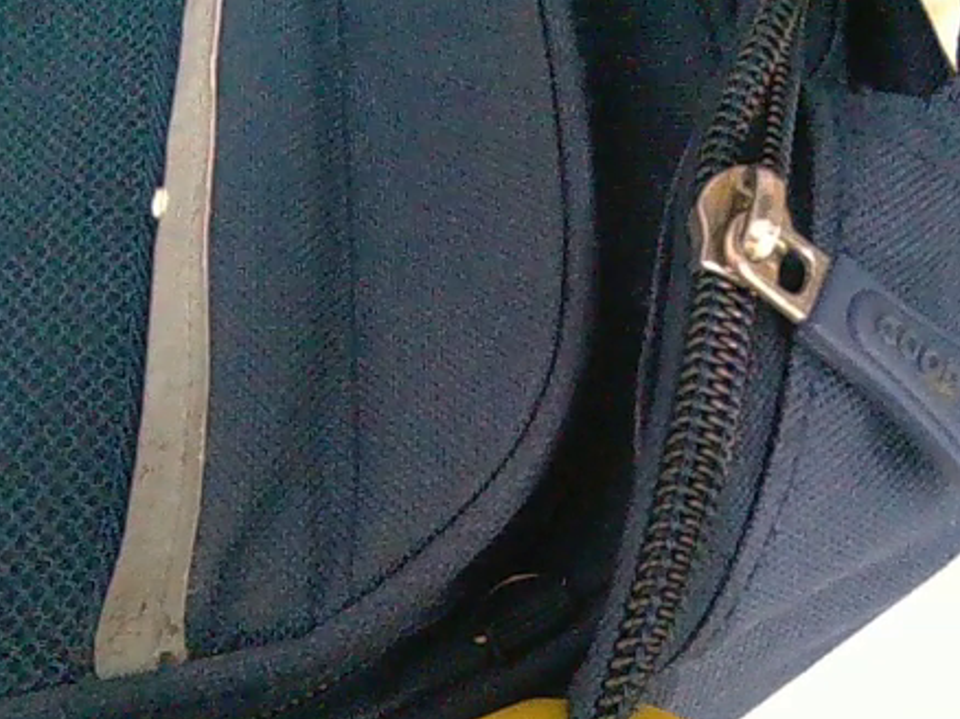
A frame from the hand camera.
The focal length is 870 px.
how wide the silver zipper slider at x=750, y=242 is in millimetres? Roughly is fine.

Something like 14 mm.

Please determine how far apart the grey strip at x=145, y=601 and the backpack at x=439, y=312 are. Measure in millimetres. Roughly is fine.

~45 mm

